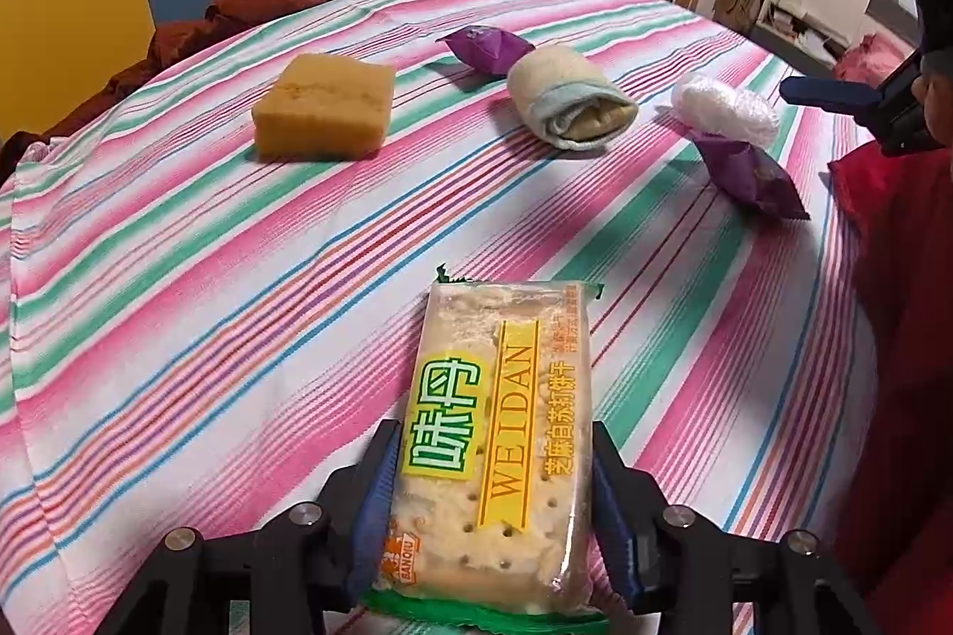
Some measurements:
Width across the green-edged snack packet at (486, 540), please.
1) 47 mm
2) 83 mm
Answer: 1
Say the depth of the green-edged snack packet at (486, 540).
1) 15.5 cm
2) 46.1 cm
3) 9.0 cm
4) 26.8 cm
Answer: 3
